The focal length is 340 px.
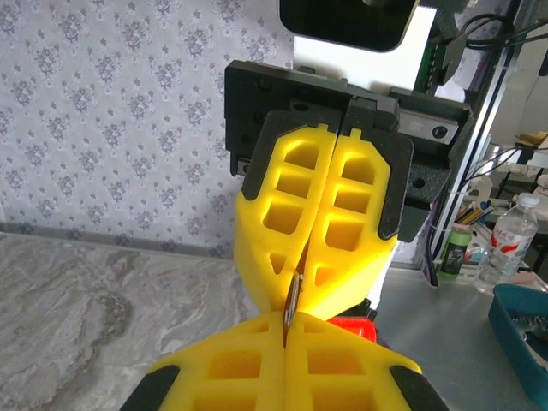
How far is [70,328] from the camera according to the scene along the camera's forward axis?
20.46 inches

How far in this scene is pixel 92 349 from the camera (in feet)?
1.61

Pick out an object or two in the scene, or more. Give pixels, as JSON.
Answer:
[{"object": "keyring", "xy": [291, 309]}]

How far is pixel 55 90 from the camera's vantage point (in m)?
0.66

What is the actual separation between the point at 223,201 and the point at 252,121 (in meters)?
0.62

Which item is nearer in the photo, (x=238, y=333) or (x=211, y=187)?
(x=238, y=333)

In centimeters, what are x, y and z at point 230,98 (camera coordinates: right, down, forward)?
(-2.0, -4.5, 14.0)

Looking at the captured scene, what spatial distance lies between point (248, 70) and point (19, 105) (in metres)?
0.77

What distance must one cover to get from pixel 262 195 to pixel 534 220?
742mm

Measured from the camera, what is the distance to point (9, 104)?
2.219 feet

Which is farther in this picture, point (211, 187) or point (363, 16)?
point (211, 187)

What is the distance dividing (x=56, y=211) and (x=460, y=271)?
3.152 feet

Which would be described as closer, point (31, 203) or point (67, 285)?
point (67, 285)

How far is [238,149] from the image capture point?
161 mm

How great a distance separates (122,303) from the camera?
1.904 feet

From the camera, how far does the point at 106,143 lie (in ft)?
2.32

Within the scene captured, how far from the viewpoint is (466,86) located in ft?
2.05

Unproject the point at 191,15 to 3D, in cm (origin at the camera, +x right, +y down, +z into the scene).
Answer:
(-15.6, -34.2, 59.9)
